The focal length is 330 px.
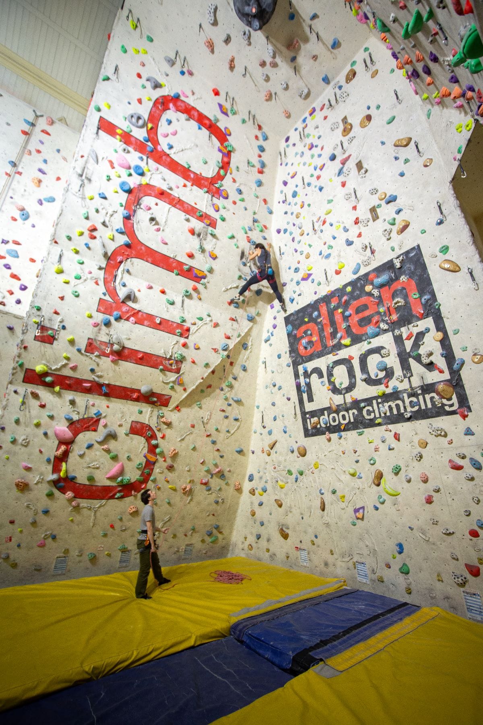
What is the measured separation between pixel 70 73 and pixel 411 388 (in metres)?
5.82

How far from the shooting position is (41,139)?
14.8 feet

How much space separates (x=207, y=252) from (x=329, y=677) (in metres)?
3.74

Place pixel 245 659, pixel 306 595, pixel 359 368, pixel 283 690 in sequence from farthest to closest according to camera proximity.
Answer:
pixel 359 368, pixel 306 595, pixel 245 659, pixel 283 690

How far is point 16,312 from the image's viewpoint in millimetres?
3846

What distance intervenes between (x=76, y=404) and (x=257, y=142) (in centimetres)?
419

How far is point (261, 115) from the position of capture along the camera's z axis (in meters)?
4.51

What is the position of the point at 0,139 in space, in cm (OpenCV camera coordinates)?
(-312, -288, 422)

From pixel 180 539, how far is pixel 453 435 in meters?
2.86

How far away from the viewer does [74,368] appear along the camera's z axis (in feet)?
9.78

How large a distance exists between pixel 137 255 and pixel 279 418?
2393 millimetres

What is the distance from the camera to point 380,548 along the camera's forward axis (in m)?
2.67

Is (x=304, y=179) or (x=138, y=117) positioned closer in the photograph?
(x=138, y=117)

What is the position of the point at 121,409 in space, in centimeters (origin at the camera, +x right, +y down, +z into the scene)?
(-118, 47, 321)

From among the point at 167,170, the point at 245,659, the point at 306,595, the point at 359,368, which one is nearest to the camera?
the point at 245,659

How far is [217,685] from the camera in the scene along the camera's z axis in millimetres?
1506

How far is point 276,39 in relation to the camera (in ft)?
13.2

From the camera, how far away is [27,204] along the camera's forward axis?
14.0 ft

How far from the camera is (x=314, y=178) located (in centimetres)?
407

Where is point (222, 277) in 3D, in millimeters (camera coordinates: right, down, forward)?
(-235, -1046, 4004)

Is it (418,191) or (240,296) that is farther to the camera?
(240,296)

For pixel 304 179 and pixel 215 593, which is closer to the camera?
pixel 215 593

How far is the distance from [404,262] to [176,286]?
2.28 m
